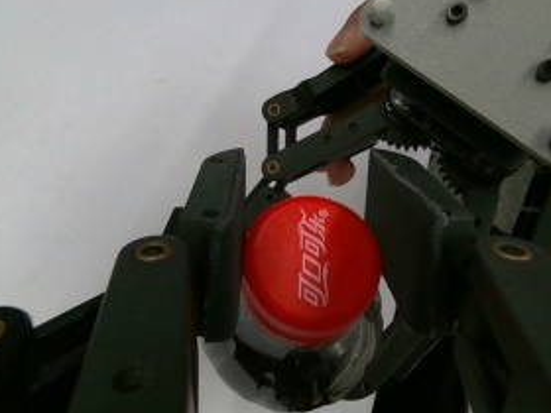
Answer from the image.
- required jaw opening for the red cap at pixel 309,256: 3 cm
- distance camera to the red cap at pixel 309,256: 9 cm
